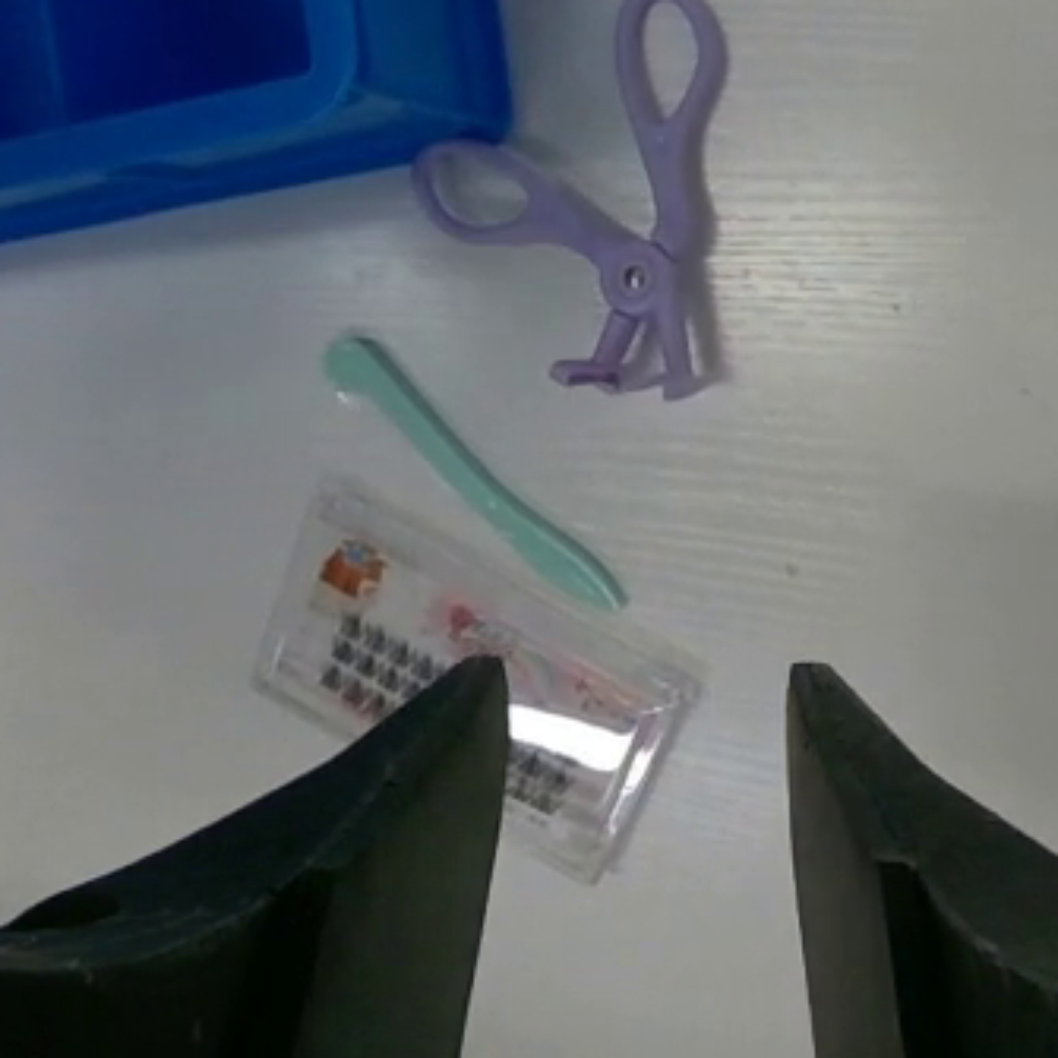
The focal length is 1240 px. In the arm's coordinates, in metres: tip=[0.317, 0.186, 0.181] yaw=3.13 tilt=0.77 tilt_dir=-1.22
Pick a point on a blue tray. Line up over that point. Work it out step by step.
Blue tray: at (67, 140)
Going straight down, the gripper lands at: (889, 501)
Gap right in the image ≈ -0.161 m
Gap up in the image ≈ 0.081 m
Image right, in the arm's axes = (cos(yaw), sin(yaw)) = (cos(3.13), sin(3.13)) = (-1.000, 0.012)
Image up, in the arm's axes = (-sin(yaw), cos(yaw)) = (-0.012, -1.000)
Move = gap right × image right + gap up × image up = -0.161 × (-1.000, 0.012) + 0.081 × (-0.012, -1.000) = (0.160, -0.083) m
Target = tip + move = (0.317, 0.186) + (0.160, -0.083) = (0.477, 0.103) m
Length of the move = √(0.160² + (-0.083)²) = 0.180 m
Lined up to begin with (within 0.02 m)? 0.180 ≥ 0.02, so no
